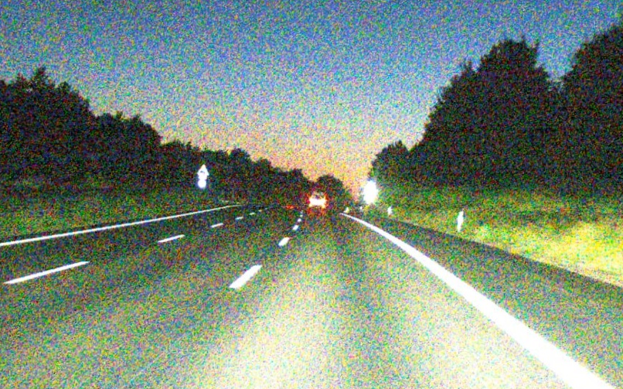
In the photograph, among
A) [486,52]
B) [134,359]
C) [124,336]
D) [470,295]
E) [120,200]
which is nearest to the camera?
[134,359]

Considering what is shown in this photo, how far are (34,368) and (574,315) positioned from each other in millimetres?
7825

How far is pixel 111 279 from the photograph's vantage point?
73.9 feet

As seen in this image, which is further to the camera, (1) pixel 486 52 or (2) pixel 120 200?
(1) pixel 486 52

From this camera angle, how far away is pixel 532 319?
52.3 feet

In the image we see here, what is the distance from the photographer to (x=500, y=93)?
77.6m

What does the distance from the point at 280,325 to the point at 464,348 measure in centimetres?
279

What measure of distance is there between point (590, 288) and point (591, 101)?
25.5 meters

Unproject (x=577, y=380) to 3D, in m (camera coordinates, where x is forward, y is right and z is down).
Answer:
(10.44, 2.24, 1.50)

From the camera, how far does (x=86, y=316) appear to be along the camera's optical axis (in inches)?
616

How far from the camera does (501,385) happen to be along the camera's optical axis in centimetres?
1029

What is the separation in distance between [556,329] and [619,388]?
4.56m

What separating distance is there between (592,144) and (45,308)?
31832 mm

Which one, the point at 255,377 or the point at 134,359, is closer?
the point at 255,377

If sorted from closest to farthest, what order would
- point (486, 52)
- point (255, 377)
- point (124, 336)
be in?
point (255, 377) → point (124, 336) → point (486, 52)

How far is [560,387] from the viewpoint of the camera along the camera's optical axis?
1004 centimetres

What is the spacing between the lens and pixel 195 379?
10.5m

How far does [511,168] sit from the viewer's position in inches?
2978

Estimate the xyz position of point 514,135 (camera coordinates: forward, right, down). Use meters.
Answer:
(77.48, 12.71, -3.52)

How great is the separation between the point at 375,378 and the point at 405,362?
1.06m

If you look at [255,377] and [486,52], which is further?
[486,52]

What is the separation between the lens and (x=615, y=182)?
43796 millimetres

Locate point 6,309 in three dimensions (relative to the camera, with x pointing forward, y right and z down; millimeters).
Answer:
(16318, -3920, 1420)
